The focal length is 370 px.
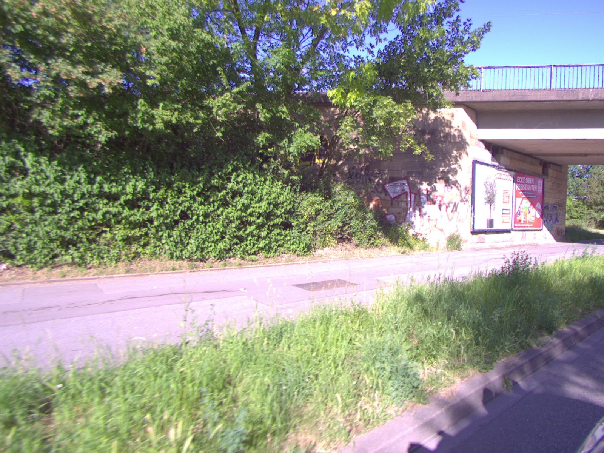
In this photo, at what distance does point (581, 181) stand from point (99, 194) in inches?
2765

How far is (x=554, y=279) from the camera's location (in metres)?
6.76

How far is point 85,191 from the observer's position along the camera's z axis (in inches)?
287

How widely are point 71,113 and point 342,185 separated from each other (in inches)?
306

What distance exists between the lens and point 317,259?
10078 millimetres

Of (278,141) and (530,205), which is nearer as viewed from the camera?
(278,141)

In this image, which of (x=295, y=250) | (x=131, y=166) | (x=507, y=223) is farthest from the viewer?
(x=507, y=223)

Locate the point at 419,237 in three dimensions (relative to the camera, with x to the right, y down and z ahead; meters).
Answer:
(4.62, 0.41, 14.42)

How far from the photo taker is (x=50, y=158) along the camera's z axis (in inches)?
280

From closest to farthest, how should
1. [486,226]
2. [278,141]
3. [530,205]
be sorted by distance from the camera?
[278,141] → [486,226] → [530,205]

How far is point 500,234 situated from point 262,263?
476 inches

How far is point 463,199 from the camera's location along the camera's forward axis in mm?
14130

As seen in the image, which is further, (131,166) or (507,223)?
(507,223)

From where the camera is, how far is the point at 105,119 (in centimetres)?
699

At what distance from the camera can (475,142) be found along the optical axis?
14624 millimetres

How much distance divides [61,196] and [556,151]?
20.6 metres

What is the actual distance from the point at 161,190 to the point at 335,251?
5024mm

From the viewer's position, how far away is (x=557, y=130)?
1433 centimetres

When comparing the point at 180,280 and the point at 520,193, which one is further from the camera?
the point at 520,193

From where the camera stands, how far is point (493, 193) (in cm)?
1544

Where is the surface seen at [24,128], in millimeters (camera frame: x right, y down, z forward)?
(-5217, -1773, 7318)

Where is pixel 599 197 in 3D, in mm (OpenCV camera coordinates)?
(40519, -3794, 48947)

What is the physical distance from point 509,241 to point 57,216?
17066 millimetres
